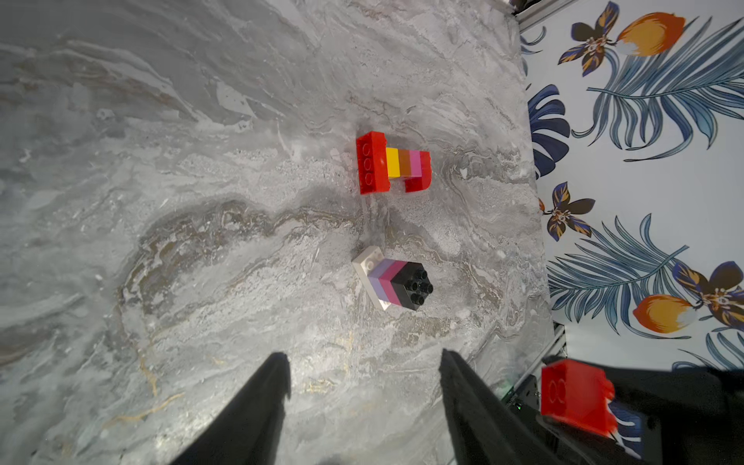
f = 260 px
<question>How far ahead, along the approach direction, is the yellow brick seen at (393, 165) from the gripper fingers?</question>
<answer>0.236 m</answer>
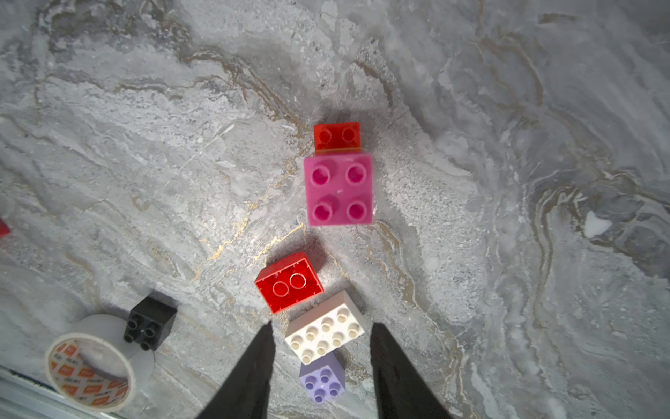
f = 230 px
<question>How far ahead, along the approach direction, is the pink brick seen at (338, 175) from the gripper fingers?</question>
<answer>0.039 m</answer>
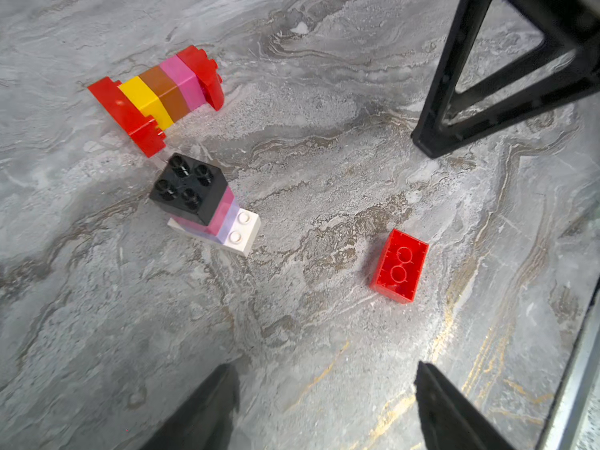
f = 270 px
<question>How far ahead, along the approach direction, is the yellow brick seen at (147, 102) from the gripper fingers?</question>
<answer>0.186 m</answer>
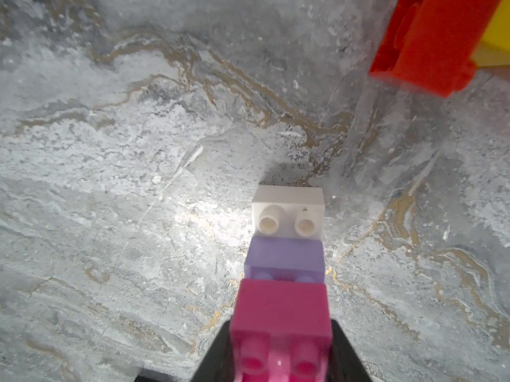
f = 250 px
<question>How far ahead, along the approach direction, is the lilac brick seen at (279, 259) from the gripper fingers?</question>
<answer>0.017 m</answer>
